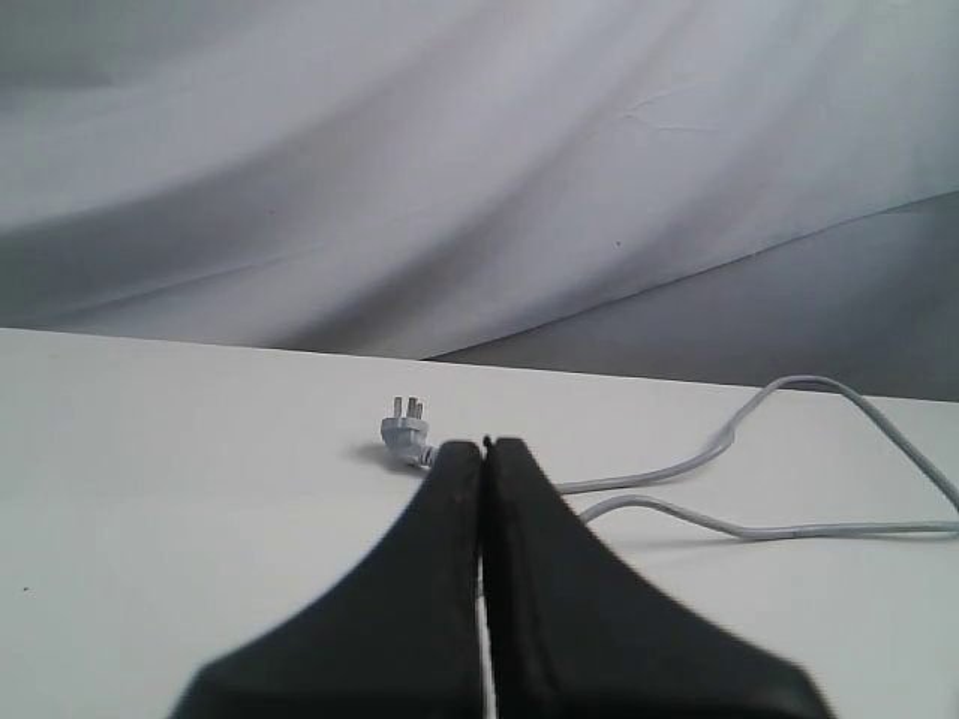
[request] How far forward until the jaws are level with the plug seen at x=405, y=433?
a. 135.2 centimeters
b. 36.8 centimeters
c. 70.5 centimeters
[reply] b. 36.8 centimeters
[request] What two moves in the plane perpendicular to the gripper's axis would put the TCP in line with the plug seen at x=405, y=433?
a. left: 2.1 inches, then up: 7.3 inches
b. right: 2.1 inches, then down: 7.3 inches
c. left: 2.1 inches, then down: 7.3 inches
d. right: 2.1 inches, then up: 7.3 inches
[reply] c. left: 2.1 inches, then down: 7.3 inches
